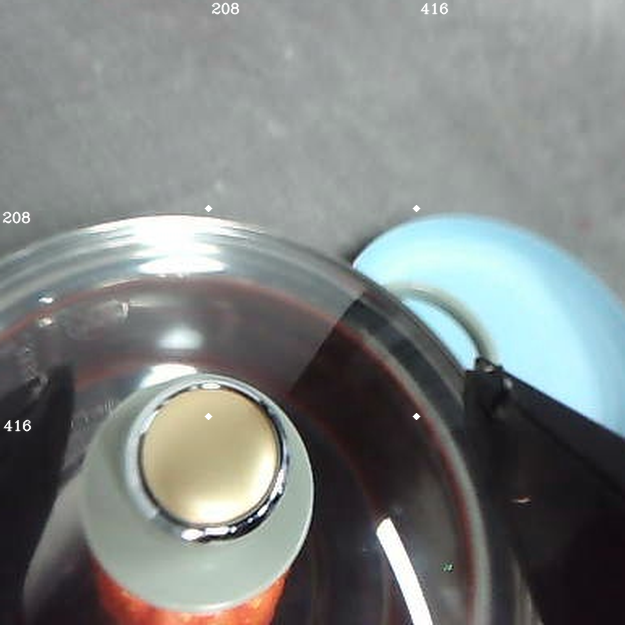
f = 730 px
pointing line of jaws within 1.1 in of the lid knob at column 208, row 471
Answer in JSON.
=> {"estimate": false}
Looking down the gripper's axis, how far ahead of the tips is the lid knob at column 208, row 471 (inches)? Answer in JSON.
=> {"estimate_in": 2.0}
